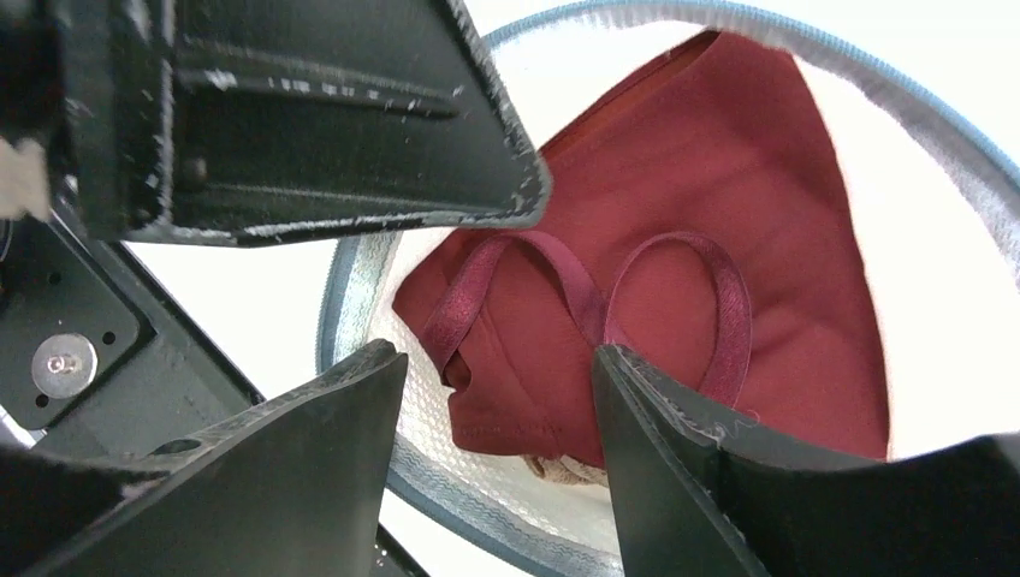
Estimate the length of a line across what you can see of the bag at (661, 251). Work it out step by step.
Real span ≈ 16.3 cm
Edges: (423, 262), (854, 243)
Apparent span = √((854 − 423)² + (262 − 243)²) = 431 px
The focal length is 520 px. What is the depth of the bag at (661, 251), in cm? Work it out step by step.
Distance from the camera = focal length × real span ÷ apparent span = 520 × 16.3 ÷ 431 = 19.7 cm
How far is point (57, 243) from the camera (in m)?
0.249
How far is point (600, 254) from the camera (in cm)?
18.7
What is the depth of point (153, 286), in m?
0.253
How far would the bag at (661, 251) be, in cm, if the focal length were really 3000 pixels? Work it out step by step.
Distance from the camera = focal length × real span ÷ apparent span = 3000 × 16.3 ÷ 431 = 113.5 cm
